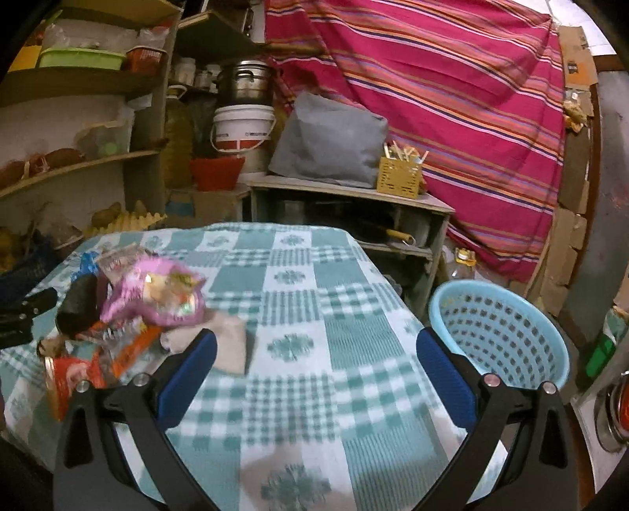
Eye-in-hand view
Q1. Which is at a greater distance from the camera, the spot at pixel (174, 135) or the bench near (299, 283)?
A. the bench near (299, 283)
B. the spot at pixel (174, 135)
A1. B

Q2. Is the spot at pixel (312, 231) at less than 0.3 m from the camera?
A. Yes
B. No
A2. B

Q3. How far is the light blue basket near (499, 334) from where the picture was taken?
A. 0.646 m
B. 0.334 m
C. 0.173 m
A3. B

